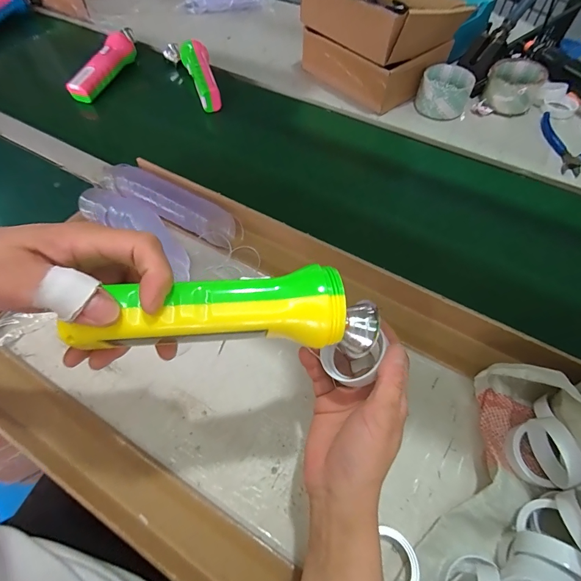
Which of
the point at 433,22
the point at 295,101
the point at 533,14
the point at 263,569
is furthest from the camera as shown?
the point at 533,14

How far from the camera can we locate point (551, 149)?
1.813 ft

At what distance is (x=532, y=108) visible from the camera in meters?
0.609

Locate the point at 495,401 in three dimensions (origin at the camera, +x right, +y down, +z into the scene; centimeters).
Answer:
(19.7, 10.7, 33.6)

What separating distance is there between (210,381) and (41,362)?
0.201m

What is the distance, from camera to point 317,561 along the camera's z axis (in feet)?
0.747

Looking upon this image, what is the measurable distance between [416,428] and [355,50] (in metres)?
0.577

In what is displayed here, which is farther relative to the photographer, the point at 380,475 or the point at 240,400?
the point at 240,400

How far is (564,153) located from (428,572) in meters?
0.600

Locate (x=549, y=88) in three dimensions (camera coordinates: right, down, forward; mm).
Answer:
(456, -356, 615)

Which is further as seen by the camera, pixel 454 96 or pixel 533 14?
pixel 533 14

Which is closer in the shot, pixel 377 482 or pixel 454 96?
pixel 377 482

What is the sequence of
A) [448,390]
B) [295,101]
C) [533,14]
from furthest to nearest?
[533,14]
[295,101]
[448,390]

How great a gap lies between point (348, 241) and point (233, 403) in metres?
0.254

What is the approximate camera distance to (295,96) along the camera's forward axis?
665mm

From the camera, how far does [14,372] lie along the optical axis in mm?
396

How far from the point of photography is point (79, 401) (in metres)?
0.379

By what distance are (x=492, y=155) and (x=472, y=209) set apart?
5.08 inches

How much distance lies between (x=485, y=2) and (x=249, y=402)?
32.48 inches

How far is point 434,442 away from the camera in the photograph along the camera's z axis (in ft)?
1.134

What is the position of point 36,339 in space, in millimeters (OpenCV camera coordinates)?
(-302, 58, 416)

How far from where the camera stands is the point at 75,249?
0.188 m

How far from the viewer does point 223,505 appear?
0.325m
